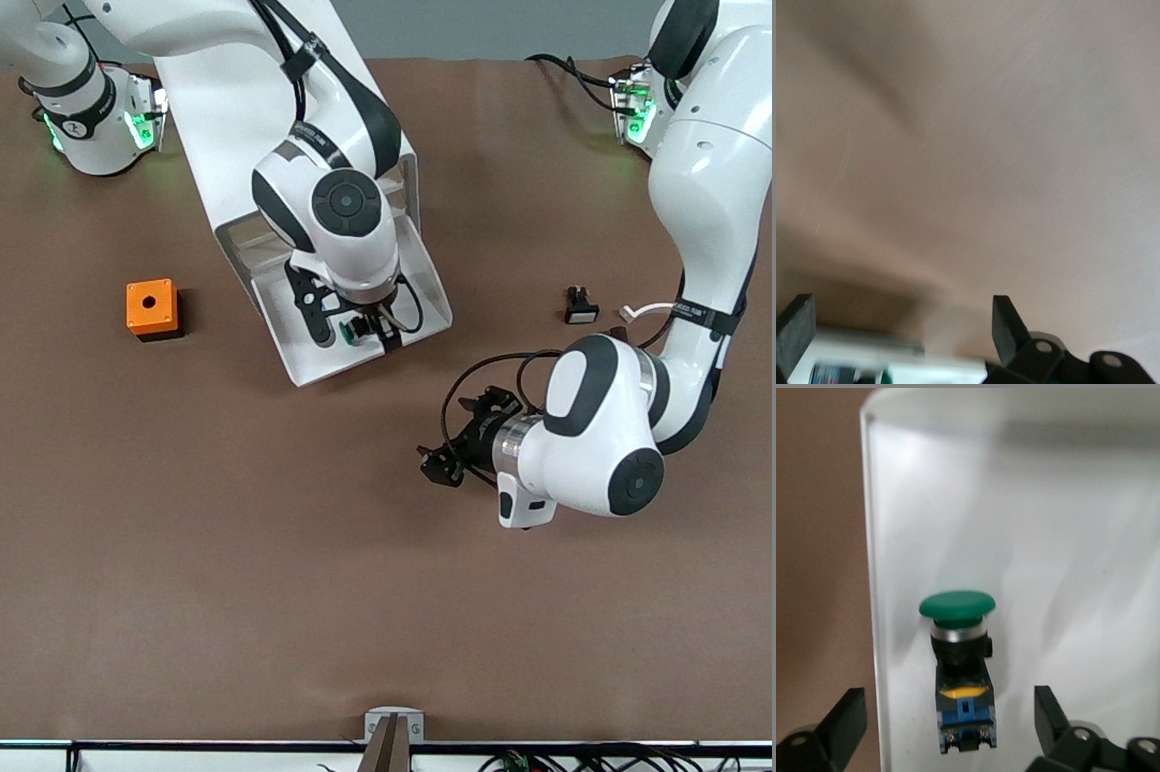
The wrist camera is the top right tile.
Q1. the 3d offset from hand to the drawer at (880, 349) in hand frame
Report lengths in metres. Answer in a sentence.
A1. Travel 0.052 meters to the left, 0.189 meters down and 0.275 meters forward.

